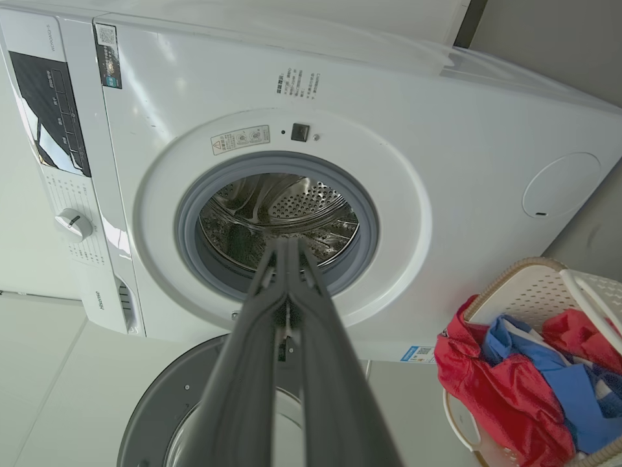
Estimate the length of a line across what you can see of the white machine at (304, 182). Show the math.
True span: about 81.3 cm
Edges: (36, 158), (579, 207)
Apparent span = sqrt((579 - 36)^2 + (207 - 158)^2) = 545 px
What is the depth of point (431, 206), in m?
0.477
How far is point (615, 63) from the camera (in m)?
0.474
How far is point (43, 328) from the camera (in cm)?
144.6
